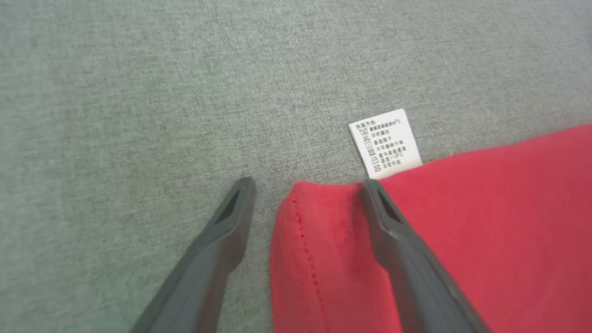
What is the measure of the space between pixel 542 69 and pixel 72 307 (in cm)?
26.7

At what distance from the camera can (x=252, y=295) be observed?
0.09 meters

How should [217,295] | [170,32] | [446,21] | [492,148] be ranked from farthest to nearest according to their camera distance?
[446,21] > [492,148] > [170,32] > [217,295]

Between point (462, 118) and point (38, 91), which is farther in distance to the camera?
point (462, 118)

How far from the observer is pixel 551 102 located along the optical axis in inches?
6.44

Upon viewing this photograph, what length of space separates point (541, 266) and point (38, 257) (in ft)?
0.63

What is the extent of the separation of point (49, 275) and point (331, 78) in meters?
0.12

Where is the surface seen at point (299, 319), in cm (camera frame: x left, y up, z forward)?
(-0.1, -5.0, 8.6)

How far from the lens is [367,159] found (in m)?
0.11

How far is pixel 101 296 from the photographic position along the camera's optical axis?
0.08 meters

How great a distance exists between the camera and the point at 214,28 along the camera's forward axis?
0.372ft

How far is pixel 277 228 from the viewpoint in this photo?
9.3 cm

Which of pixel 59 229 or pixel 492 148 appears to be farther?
pixel 492 148

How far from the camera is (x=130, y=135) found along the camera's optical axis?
0.299 feet

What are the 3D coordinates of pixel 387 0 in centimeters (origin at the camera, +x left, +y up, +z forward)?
(-5.0, 9.1, 14.9)

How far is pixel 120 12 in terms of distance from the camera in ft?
0.35

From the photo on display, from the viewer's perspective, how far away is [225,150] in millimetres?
98

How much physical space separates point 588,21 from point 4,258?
406 millimetres

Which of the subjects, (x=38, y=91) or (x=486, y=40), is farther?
(x=486, y=40)

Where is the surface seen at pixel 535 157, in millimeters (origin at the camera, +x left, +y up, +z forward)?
(-121, 5, 132)

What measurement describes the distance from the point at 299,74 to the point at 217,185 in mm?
59

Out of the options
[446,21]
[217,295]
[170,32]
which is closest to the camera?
[217,295]

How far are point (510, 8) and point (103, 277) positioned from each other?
0.911 ft
